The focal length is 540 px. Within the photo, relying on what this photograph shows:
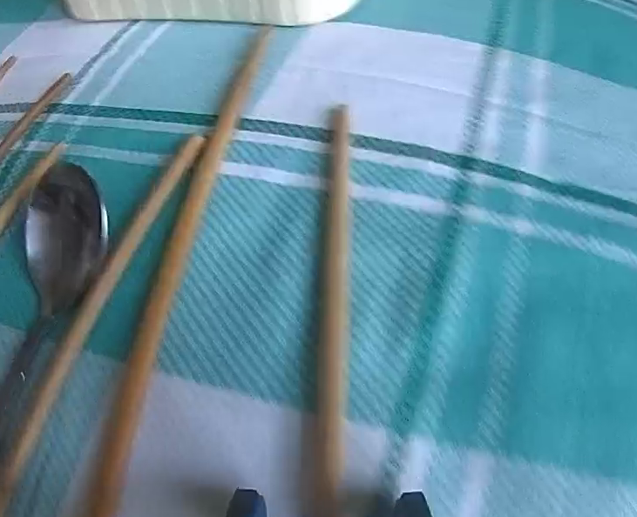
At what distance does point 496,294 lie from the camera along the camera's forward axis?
14.9 cm

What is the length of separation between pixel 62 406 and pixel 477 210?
0.139m

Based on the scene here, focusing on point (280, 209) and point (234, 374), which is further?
point (280, 209)

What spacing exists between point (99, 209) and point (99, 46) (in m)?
0.132

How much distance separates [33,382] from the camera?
0.141 metres

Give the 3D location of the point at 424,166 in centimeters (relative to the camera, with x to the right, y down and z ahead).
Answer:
(3.5, -3.2, 17.6)

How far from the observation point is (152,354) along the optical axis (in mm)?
142

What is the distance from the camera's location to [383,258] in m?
0.157

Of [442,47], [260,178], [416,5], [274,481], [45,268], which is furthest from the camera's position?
[416,5]

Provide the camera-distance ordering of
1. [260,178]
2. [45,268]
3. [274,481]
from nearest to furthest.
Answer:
[274,481]
[45,268]
[260,178]

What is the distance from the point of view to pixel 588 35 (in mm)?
223

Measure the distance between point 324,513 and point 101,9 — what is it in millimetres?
256

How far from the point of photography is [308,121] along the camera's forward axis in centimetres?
19.1

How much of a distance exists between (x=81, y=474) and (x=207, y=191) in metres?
0.095

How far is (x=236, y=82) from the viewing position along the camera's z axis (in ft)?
0.676

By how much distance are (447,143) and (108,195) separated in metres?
0.119

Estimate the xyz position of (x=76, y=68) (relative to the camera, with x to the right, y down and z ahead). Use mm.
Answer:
(-113, -95, 227)

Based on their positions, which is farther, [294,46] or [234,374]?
[294,46]

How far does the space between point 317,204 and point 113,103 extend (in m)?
0.105

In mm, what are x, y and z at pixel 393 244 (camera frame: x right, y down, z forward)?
(22, -5, 160)

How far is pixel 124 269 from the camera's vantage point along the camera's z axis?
16.0 cm

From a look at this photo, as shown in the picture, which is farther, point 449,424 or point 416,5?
point 416,5

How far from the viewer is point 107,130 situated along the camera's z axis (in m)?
0.198
